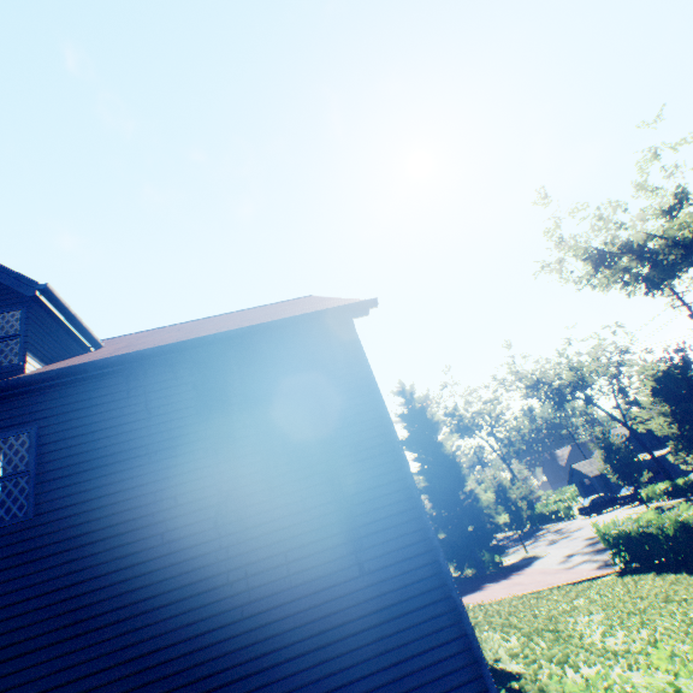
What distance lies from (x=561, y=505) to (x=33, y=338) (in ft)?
166

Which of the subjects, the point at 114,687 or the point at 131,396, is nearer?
the point at 114,687

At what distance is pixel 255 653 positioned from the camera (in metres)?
5.29

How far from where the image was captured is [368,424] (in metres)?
7.16

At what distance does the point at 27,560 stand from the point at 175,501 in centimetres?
221

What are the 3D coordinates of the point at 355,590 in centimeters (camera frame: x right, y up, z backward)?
(12, -373, -580)

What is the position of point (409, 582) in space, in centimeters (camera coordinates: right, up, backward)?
(96, -367, -592)

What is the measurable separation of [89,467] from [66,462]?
409 mm

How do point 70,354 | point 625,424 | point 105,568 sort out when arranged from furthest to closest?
1. point 625,424
2. point 70,354
3. point 105,568

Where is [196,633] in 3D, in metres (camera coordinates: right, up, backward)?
(-2.15, -4.12, -5.33)

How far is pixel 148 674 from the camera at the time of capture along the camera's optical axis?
5.06m

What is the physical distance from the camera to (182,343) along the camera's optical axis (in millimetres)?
7173

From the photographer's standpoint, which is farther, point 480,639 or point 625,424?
point 625,424

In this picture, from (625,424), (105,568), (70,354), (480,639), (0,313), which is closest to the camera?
(105,568)

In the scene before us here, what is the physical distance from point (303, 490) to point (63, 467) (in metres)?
4.08

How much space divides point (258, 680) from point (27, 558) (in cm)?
390

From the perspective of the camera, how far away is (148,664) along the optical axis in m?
5.11

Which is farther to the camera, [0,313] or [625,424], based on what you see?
[625,424]

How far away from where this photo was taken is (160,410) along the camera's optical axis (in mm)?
6919

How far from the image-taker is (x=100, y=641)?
5180mm

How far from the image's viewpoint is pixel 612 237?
2869 centimetres

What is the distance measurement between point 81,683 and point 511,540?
46037mm

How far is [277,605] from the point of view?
5599mm
